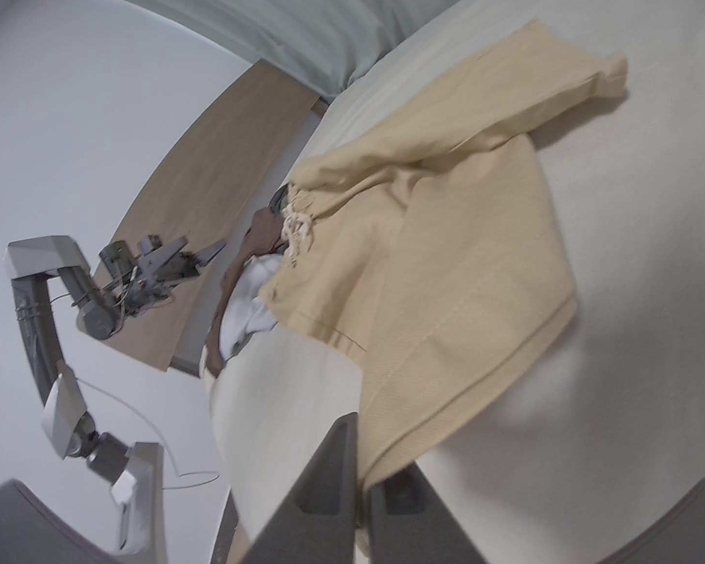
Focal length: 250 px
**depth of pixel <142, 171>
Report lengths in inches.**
31.3 in

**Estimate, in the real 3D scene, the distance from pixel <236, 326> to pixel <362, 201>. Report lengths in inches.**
12.9 in

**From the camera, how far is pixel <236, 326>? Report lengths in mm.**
433 mm

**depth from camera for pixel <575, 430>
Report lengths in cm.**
6.6 cm

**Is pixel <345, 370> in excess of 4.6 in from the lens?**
Yes

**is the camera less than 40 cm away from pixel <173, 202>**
No

